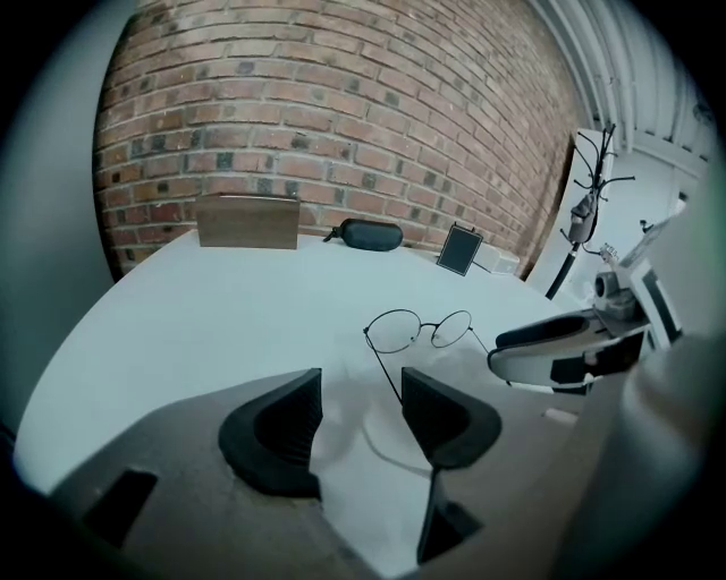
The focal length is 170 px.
**Which one is closer up, the spot at (431,274) or the spot at (520,269)?**
Comparing how far the spot at (431,274) and the spot at (520,269) are from the camera, the nearer is the spot at (431,274).

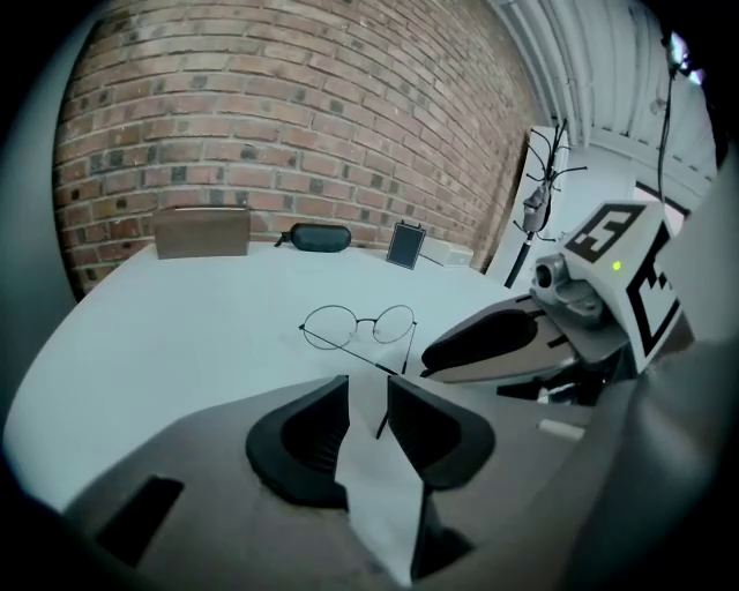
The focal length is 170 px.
**Which one is closer up, the spot at (320,211) or the spot at (226,180)?**
Comparing how far the spot at (320,211) and the spot at (226,180) are from the camera, the nearer is the spot at (226,180).

